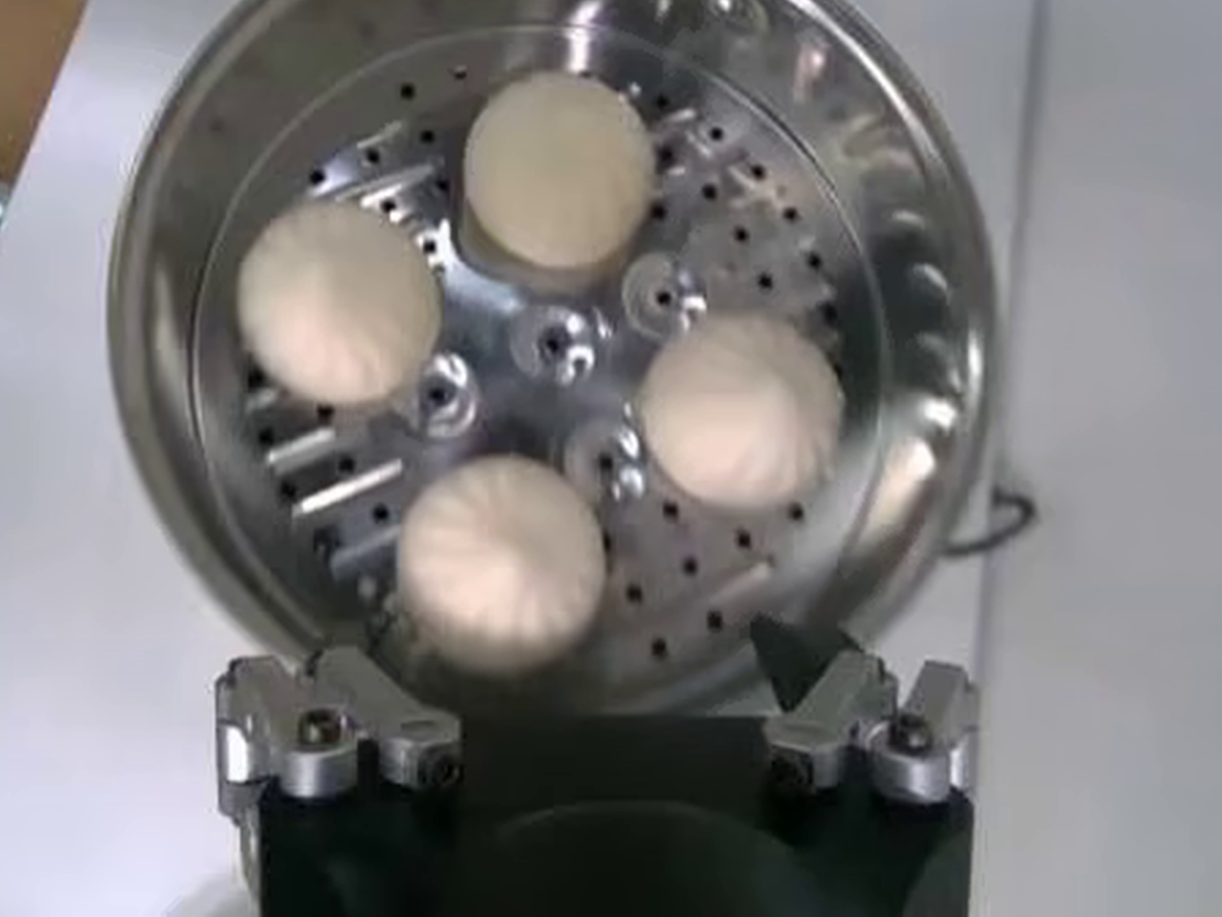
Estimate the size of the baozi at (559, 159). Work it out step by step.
True size ≈ 7.5 cm
Opposite edges: (559, 72), (559, 271)
Size in the image = 271 - 72 = 199 px
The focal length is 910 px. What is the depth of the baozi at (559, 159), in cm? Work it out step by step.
Distance = focal length · true size / size in the image = 910 · 7.5 / 199 = 34.3 cm
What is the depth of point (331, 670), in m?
0.170
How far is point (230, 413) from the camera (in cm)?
34.3
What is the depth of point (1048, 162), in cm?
56.8
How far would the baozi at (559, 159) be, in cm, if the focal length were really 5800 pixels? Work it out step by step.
Distance = focal length · true size / size in the image = 5800 · 7.5 / 199 = 218.6 cm
